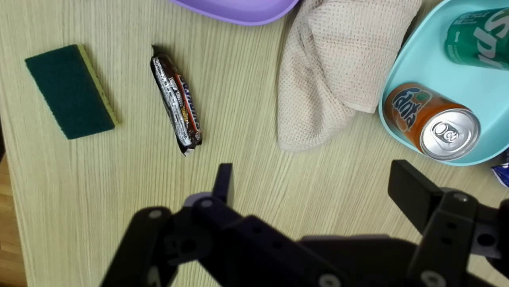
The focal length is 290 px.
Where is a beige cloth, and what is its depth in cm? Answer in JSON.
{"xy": [347, 32], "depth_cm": 28.0}
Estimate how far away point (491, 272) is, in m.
0.47
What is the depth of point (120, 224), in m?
0.46
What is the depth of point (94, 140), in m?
0.41
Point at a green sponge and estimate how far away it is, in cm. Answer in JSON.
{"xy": [61, 69], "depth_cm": 35.2}
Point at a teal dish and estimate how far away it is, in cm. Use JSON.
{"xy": [474, 86], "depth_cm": 35.8}
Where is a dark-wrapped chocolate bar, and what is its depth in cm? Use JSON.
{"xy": [173, 89], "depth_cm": 35.1}
